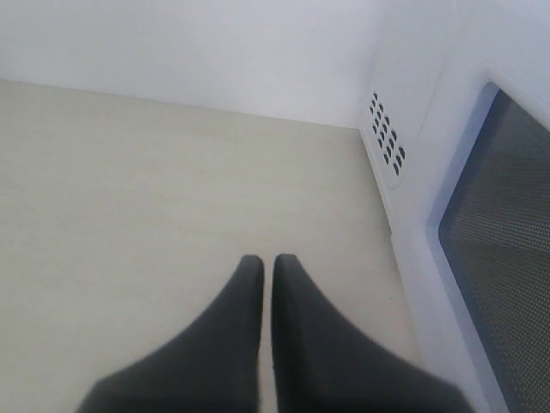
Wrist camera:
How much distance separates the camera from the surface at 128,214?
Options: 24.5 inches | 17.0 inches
17.0 inches
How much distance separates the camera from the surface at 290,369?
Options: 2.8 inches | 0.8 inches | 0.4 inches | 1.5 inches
2.8 inches
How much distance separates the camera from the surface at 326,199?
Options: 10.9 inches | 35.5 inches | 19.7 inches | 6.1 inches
19.7 inches
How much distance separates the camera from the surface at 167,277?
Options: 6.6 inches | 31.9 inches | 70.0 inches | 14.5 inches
14.5 inches
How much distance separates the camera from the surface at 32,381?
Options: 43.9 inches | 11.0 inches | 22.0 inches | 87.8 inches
11.0 inches
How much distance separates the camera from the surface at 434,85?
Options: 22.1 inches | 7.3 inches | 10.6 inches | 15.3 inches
15.3 inches
